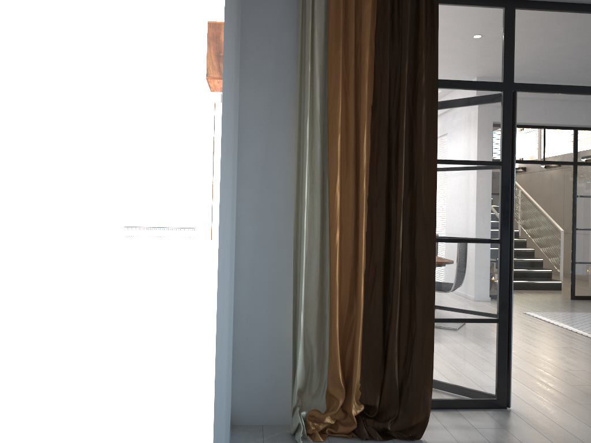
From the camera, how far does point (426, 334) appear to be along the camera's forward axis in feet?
9.44

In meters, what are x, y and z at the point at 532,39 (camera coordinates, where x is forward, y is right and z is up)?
(3.40, 1.58, 1.12)

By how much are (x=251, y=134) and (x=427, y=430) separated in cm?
202

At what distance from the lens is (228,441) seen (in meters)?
2.67

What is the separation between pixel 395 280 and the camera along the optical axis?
2.92 metres

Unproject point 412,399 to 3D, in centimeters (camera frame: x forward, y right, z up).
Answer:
(286, 66, -107)

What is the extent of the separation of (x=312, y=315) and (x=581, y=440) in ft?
5.50

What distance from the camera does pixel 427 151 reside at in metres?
2.95

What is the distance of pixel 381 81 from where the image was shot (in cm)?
300

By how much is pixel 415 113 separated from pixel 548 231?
769cm

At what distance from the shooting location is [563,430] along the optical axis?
305 cm

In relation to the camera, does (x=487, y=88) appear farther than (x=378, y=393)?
Yes

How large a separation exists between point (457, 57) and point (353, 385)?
2171 millimetres

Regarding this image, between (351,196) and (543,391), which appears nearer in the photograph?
(351,196)

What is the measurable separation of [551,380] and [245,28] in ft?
11.3

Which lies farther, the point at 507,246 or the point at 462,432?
the point at 507,246

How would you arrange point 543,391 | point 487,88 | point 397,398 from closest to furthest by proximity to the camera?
point 397,398 → point 487,88 → point 543,391

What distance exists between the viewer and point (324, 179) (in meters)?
3.02

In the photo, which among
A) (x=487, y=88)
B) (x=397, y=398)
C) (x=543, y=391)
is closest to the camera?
(x=397, y=398)

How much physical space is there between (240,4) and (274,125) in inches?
28.5

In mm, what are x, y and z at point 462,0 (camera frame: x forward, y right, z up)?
(3354, 1095, 1359)

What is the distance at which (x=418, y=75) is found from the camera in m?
2.98

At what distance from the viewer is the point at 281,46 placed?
3.04m
